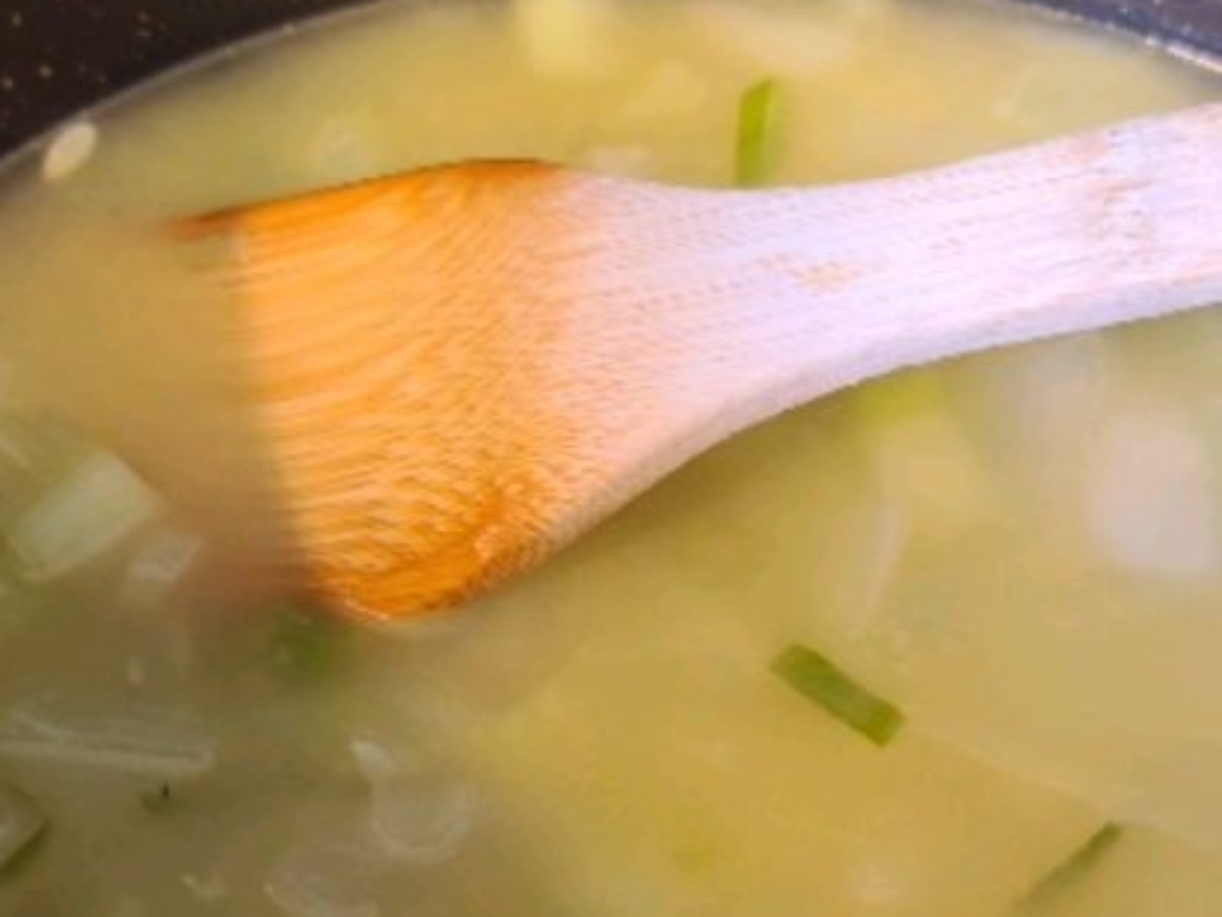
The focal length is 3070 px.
Query: the camera and the chopped green onion at x=837, y=692 less than 7 inches apart?
A) No
B) Yes
Result: A) No
Query: More than 20 inches between the camera and the surface at x=1101, y=16?
A) Yes
B) No
Result: B) No
Query: Compute the norm of the vector from the surface at x=1101, y=16 to the chopped green onion at x=837, y=692.
A) 4.6 inches
B) 9.9 inches
C) 2.2 inches
D) 1.0 inches
Result: A) 4.6 inches
Query: Distance of the surface at x=197, y=310 from the lens?
A) 7.9 inches
B) 14.3 inches
Result: B) 14.3 inches
Query: Which has the lower depth value, the surface at x=1087, y=692 or the surface at x=410, y=54?
A) the surface at x=1087, y=692
B) the surface at x=410, y=54
Result: A) the surface at x=1087, y=692
